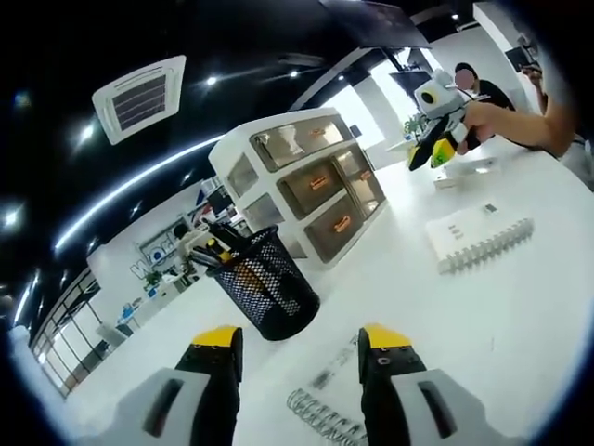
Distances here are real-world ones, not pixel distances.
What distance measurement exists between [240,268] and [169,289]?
106.51 inches

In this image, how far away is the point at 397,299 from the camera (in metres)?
0.148

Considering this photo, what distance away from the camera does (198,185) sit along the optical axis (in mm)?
4912

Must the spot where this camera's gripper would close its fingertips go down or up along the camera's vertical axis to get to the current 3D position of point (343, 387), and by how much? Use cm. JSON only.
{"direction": "down", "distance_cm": 4.4}

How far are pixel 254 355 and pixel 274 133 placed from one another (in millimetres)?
278

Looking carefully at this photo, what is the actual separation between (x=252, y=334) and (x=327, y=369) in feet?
0.441

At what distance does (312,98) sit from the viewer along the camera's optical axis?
420.9cm

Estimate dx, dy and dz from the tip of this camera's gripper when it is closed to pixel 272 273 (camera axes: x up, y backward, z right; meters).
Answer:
(0.014, -0.052, -0.024)

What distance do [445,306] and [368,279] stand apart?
9.8cm

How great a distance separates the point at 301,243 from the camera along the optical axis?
0.271m

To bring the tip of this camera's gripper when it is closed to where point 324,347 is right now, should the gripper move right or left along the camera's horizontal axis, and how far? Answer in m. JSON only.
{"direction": "right", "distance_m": 0.022}

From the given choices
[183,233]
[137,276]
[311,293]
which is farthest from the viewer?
[137,276]

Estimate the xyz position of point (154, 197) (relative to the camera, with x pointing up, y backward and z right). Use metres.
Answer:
(0.957, -3.996, -3.825)

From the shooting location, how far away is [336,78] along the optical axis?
11.787 ft

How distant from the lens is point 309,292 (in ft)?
0.679

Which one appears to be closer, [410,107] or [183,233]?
[183,233]

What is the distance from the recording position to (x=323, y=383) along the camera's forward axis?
0.101 metres

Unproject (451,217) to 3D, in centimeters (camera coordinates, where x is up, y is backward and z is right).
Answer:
(1.9, -17.6, 17.3)

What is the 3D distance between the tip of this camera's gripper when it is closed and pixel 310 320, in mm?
75

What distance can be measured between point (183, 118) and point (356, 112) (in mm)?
3844

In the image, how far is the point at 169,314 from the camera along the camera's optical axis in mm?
538

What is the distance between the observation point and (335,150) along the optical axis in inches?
12.24

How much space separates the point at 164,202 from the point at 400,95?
6.427 m

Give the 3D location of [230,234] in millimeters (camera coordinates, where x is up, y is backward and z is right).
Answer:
(0, -155, -58)

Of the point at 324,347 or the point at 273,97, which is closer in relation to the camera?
the point at 324,347

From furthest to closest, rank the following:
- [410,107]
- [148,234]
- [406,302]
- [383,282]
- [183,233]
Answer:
[148,234], [410,107], [183,233], [383,282], [406,302]

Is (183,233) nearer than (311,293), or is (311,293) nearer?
(311,293)
